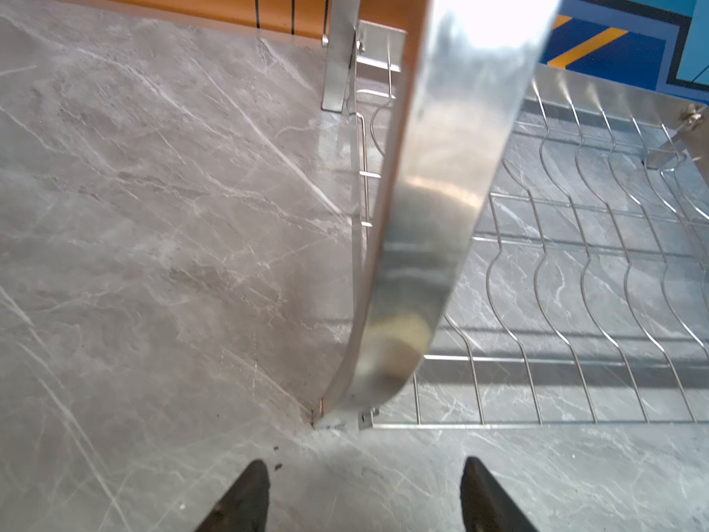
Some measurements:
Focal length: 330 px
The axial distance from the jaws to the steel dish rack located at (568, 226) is 0.243 m.
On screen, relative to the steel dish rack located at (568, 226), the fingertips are lower.
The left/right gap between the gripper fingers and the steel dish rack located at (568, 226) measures 0.192 m right.
